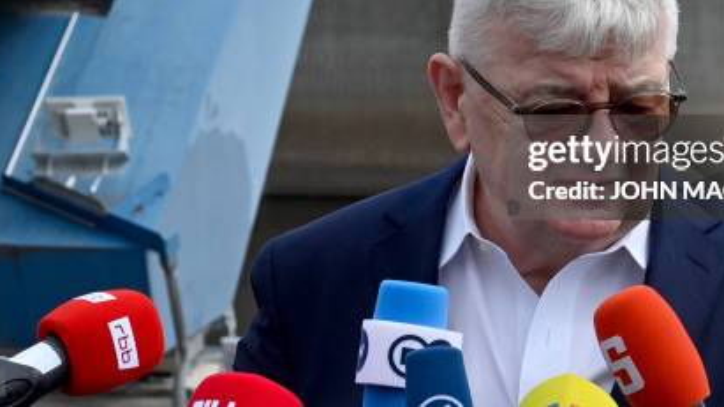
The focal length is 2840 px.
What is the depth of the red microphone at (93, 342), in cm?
325.2
